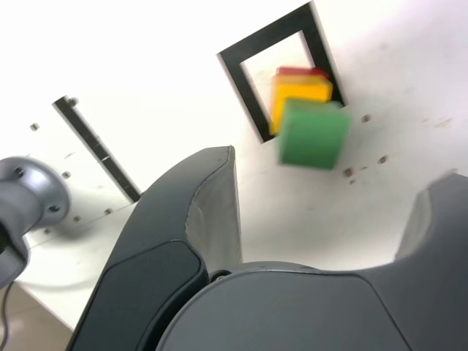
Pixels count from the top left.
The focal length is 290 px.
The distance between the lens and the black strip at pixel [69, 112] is 32 centimetres.
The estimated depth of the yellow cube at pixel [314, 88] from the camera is 21 centimetres.
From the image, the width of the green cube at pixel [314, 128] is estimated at 4 centimetres.
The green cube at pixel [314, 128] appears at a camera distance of 18 centimetres.
